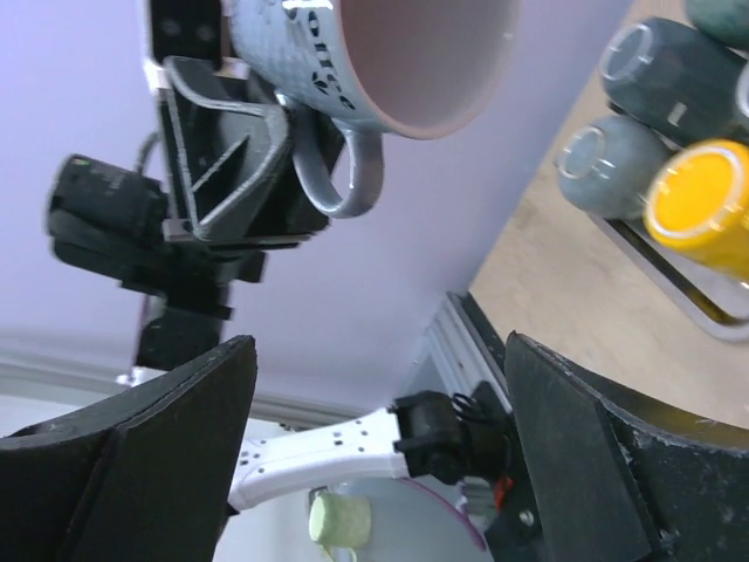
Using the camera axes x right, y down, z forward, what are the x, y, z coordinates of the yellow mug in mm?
[224, -66, 325]
